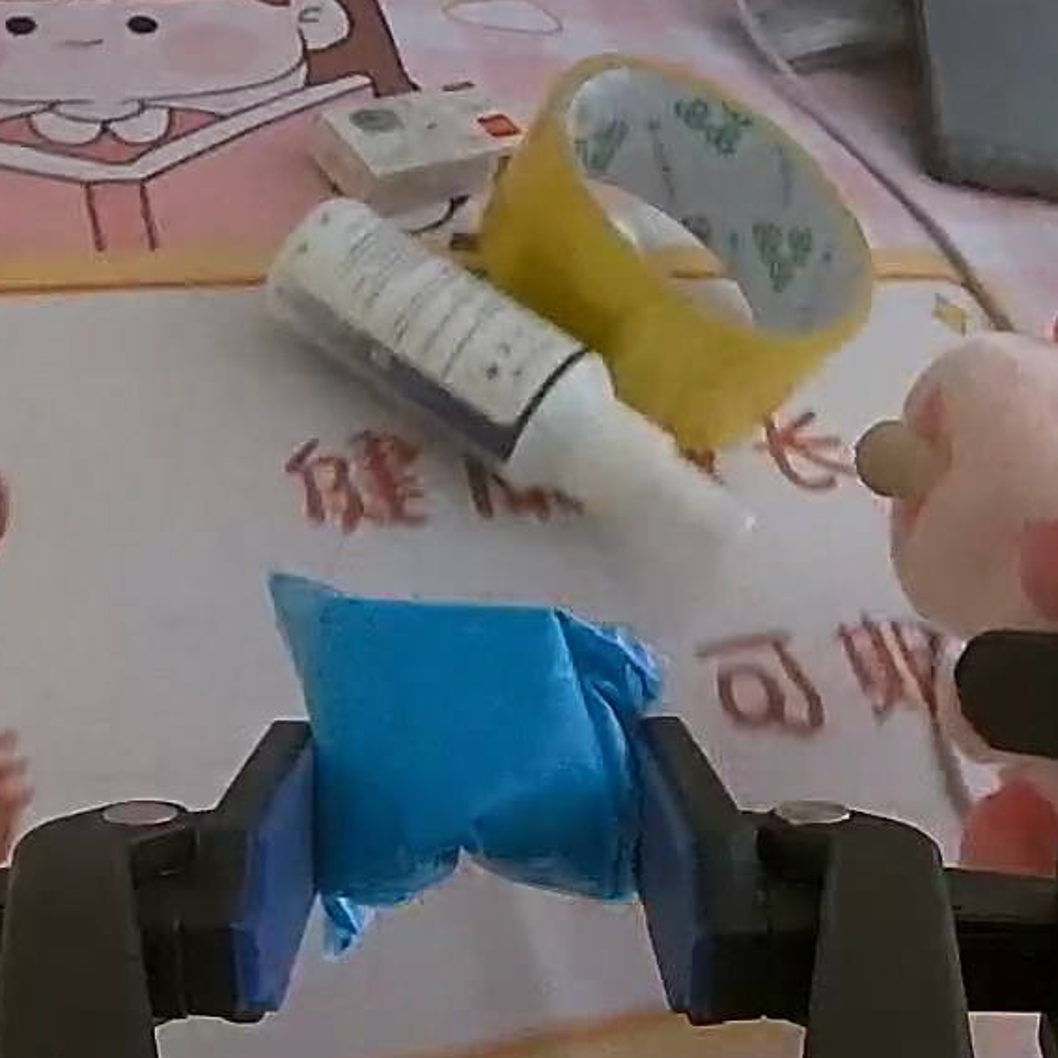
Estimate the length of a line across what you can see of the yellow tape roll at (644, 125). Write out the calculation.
Real size ≈ 8.3 cm
Edge pixels: (539, 115), (816, 368)
Size in the image = √((816 - 539)² + (368 - 115)²) = 375 px
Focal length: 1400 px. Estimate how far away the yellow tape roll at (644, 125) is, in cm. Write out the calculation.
Depth = focal length · real size / size in the image = 1400 · 8.3 / 375 = 31.0 cm
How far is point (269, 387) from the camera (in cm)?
30.5
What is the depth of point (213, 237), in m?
0.335
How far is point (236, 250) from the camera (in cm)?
33.4
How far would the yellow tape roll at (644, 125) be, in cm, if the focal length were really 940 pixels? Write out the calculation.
Depth = focal length · real size / size in the image = 940 · 8.3 / 375 = 20.8 cm
